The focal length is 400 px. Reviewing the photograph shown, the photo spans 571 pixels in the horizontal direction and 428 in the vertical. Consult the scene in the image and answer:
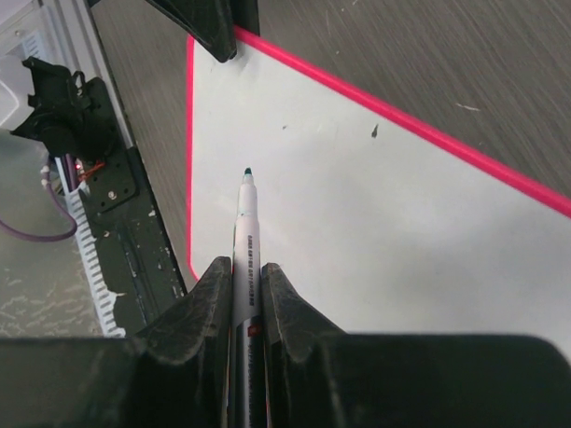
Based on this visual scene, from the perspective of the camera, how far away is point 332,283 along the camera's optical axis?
30.4 centimetres

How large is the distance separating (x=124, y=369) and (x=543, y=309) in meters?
0.226

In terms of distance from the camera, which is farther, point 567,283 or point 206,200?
point 206,200

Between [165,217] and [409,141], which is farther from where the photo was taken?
[165,217]

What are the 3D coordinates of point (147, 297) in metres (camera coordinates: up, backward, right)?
(-0.106, -0.497, -0.174)

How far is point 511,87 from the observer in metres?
0.431

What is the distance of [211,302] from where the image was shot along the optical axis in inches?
3.94

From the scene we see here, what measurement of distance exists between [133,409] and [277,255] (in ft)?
0.960

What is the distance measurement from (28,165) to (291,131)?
0.522 m

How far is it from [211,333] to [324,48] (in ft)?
1.557

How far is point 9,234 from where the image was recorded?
575mm

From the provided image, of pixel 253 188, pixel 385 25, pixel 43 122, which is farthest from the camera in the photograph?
pixel 385 25

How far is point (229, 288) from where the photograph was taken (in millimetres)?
126

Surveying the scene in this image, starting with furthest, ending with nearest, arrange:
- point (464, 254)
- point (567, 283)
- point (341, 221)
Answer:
point (341, 221) > point (464, 254) > point (567, 283)

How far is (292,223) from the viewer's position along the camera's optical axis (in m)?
0.298

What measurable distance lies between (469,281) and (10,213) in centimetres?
63.0

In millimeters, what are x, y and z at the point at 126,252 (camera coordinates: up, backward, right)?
(-50, -516, -210)

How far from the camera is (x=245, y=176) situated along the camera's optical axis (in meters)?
0.171

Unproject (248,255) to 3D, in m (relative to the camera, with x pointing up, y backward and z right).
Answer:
(-0.015, -0.140, -0.013)

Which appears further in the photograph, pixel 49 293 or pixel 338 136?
pixel 49 293

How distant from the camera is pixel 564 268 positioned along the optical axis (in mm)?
191

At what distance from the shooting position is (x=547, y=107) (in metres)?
0.419

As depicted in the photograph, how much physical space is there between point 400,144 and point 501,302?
0.100m
